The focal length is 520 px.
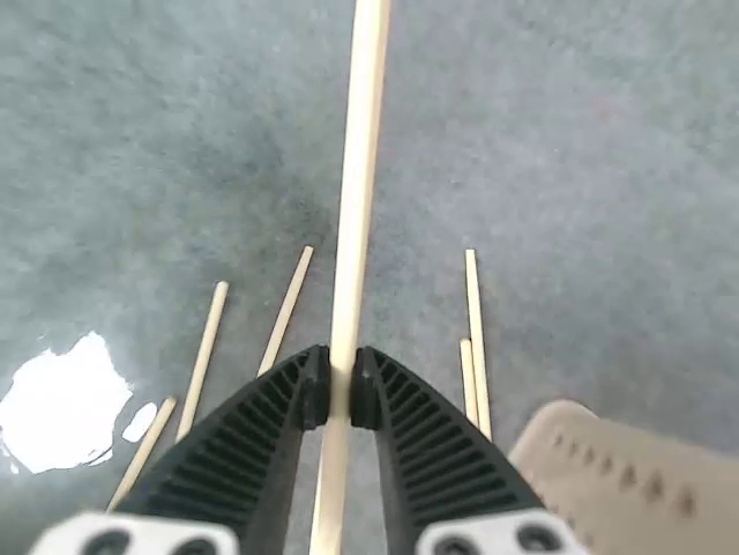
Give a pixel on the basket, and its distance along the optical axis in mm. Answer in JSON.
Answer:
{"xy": [624, 474], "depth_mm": 198}

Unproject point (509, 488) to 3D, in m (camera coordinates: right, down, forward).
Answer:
(0.021, 0.035, 0.086)

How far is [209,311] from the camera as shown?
0.270 m

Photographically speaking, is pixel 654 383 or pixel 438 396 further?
pixel 654 383

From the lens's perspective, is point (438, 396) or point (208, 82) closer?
point (438, 396)

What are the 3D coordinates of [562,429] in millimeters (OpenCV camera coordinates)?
(93, 77, 266)

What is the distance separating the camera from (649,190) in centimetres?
28.1

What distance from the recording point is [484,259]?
27.6 centimetres

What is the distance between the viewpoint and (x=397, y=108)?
28.3cm

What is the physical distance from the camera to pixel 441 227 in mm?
277

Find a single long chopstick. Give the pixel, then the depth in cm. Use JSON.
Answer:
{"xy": [359, 162], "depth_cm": 11.9}

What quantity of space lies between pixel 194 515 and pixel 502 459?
0.052 m

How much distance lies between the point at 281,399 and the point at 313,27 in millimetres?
239

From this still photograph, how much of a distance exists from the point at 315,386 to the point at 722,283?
25.2cm

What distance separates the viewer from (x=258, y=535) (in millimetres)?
82

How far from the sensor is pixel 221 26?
28.4 centimetres

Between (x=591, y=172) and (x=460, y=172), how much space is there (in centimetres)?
7.1

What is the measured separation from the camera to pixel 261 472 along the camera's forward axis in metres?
0.092

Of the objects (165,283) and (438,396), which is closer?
(438,396)
